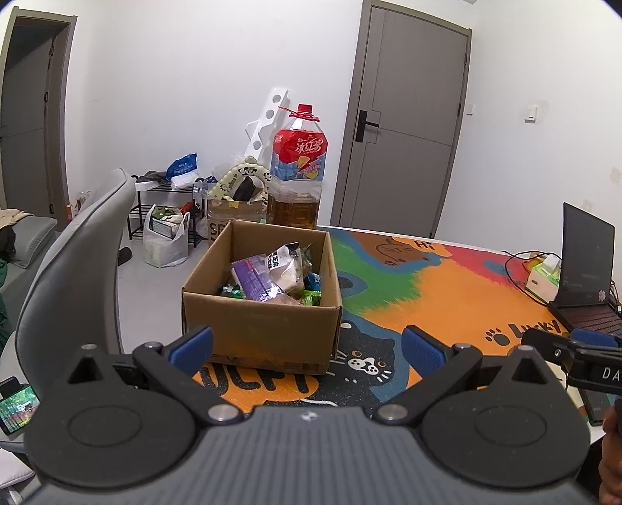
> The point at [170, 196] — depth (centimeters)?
207.4 centimeters
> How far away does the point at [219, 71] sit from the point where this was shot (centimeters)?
165.4 centimeters
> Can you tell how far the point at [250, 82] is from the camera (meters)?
1.705 meters
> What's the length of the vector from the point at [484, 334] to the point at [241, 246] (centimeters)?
42.0 centimeters
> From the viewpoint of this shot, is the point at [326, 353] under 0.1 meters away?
Nope
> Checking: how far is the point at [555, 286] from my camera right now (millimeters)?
480 millimeters
